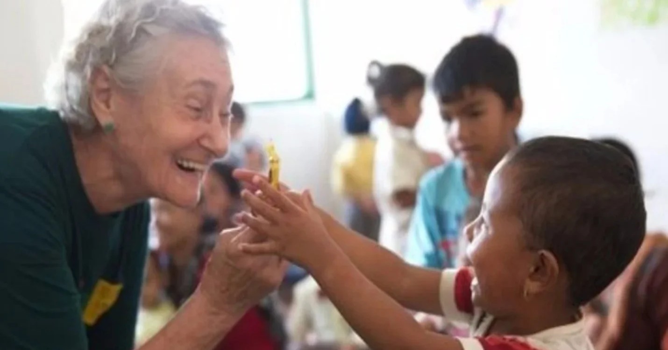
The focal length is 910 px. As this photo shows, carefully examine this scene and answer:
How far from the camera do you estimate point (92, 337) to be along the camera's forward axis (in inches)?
62.6

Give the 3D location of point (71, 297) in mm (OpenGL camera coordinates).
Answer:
(-369, -173, -1282)

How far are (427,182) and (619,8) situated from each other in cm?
133

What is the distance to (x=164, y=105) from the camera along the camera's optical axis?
1.35m

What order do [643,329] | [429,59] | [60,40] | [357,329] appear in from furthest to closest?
[429,59] → [60,40] → [643,329] → [357,329]

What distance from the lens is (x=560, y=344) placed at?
1135mm

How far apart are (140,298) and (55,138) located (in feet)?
1.47

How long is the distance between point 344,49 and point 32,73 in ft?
7.48

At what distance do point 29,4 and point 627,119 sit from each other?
6.74 ft

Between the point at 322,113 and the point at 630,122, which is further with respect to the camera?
the point at 322,113

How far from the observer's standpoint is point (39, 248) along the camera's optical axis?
1239mm

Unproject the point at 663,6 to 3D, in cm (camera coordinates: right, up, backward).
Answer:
(110, 56, -305)

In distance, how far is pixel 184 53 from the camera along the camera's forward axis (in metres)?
1.35

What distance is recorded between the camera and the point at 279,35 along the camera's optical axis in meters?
4.96

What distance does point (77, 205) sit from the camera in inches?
52.9

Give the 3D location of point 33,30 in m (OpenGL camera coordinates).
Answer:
(-0.96, 0.46, -2.92)

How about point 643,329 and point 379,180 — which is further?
point 379,180

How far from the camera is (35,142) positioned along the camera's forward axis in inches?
51.3

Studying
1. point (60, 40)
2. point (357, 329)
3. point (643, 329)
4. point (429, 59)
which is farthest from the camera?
point (429, 59)

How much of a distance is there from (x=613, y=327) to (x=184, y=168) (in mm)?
962

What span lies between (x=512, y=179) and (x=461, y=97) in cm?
94

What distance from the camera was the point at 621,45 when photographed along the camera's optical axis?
127 inches
